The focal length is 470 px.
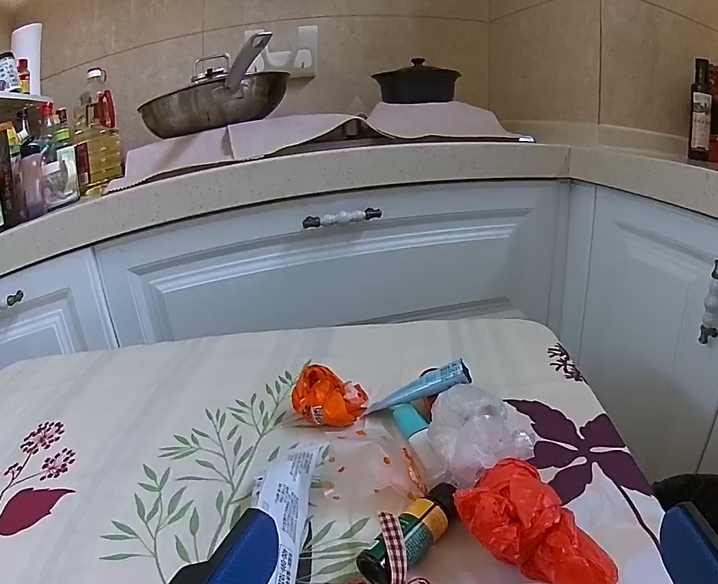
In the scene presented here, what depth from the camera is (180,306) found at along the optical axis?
707 mm

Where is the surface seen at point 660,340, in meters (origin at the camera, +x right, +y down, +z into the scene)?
(0.453, 0.061, 0.608)

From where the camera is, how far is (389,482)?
0.244 metres

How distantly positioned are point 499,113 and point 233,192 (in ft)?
2.829

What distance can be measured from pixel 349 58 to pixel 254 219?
2.287 ft

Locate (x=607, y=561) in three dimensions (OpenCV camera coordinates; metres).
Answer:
(0.105, 0.116, 0.160)

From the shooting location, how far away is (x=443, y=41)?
118.1cm

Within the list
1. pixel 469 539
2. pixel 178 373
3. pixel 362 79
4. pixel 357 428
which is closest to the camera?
pixel 469 539

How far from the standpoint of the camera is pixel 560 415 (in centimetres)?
31.5

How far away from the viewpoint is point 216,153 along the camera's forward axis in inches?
30.09

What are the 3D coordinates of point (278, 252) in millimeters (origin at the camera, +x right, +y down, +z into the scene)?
(-124, -62, 716)

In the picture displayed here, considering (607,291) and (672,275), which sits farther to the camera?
(607,291)

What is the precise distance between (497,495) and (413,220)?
1.946 feet

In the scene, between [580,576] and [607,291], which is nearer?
[580,576]

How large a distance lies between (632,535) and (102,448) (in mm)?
400

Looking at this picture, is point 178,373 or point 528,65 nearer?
point 178,373

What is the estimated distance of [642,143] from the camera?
2.755 ft

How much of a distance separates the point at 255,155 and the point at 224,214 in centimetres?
10.2

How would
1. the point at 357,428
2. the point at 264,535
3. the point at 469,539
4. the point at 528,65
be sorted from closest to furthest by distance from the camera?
the point at 264,535, the point at 469,539, the point at 357,428, the point at 528,65

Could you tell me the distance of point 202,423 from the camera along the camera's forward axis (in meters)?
0.365

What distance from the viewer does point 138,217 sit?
0.633 metres

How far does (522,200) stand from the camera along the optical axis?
774 millimetres

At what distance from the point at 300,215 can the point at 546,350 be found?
425 millimetres
